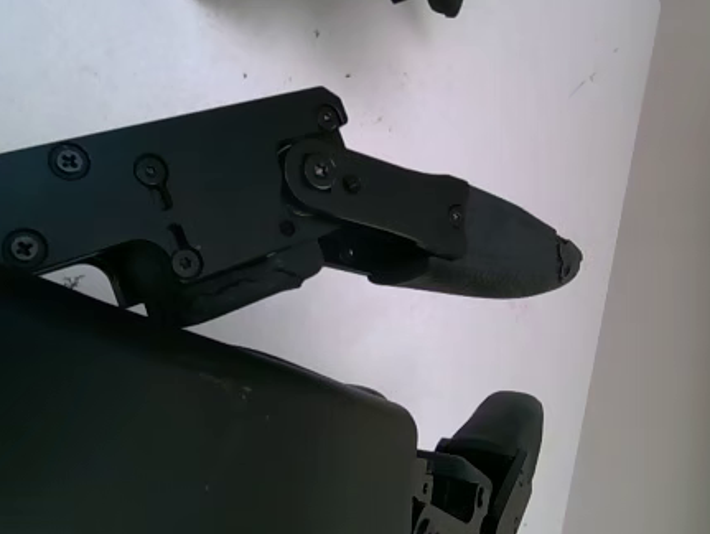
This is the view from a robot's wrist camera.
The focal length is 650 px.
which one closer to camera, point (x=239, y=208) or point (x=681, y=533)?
Point (x=239, y=208).

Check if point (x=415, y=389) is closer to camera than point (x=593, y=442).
Yep.

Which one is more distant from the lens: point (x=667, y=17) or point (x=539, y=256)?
Point (x=667, y=17).

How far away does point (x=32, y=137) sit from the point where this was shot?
16.9 cm.

